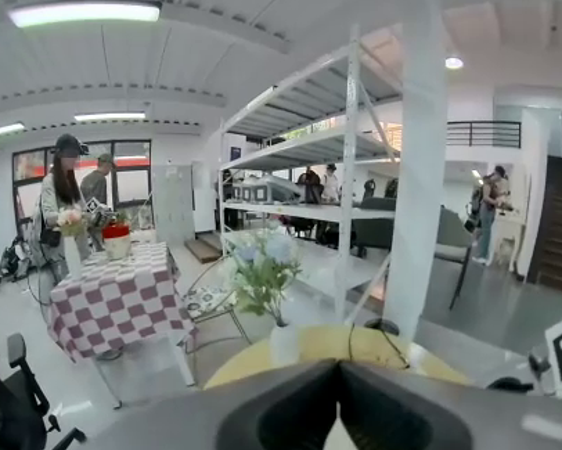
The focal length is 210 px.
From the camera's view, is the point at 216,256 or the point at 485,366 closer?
the point at 485,366

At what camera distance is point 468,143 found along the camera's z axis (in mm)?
4658

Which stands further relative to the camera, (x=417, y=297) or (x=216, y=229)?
(x=216, y=229)

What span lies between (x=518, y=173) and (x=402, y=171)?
391.2 centimetres

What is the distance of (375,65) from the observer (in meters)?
0.97

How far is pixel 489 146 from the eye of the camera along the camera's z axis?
4060 millimetres

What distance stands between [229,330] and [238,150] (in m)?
5.15

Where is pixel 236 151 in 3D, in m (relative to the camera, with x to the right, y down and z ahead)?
(-1.260, -2.008, 5.815)

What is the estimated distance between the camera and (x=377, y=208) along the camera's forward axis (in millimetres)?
1519

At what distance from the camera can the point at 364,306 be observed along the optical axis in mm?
1544

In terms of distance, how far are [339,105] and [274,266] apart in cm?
165.3

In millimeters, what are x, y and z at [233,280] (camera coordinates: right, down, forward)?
(-96, 106, 405)

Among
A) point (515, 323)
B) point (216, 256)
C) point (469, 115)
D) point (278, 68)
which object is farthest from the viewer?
point (469, 115)

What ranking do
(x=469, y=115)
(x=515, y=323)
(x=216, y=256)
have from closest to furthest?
1. (x=515, y=323)
2. (x=216, y=256)
3. (x=469, y=115)

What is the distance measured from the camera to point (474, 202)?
2362mm

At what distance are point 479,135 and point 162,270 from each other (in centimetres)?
802.8

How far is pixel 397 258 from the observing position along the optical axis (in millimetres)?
1157

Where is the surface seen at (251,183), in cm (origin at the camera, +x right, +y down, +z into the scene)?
(-29.0, -40.1, 206.9)

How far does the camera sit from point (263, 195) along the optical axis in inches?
74.61

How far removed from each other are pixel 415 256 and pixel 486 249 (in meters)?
2.46

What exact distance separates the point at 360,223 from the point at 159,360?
1905 mm

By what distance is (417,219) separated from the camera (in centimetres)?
106.9

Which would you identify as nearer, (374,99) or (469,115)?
(374,99)
